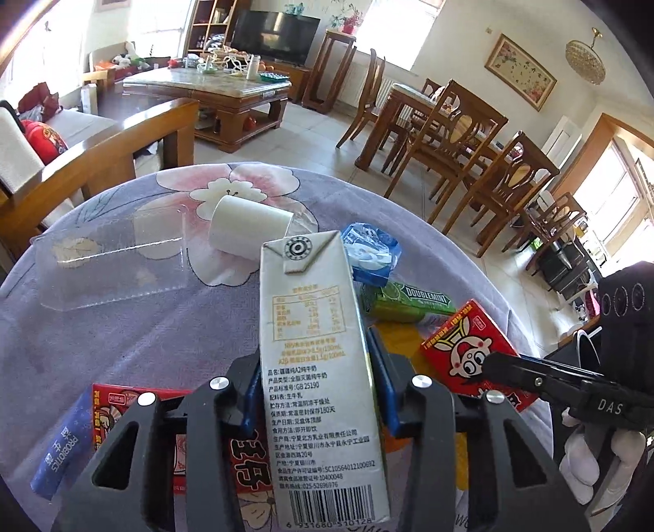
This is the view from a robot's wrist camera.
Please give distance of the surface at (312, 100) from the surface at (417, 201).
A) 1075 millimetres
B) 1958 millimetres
B
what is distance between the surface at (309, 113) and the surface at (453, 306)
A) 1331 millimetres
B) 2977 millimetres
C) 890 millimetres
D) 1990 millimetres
B
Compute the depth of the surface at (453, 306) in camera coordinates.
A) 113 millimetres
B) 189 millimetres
B
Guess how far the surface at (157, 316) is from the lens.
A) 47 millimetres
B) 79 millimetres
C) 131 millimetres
C
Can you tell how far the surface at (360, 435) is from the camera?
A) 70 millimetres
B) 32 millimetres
A
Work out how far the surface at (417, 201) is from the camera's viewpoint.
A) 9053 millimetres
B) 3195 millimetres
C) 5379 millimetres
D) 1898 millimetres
D
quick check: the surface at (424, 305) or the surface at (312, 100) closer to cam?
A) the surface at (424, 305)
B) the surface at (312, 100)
A
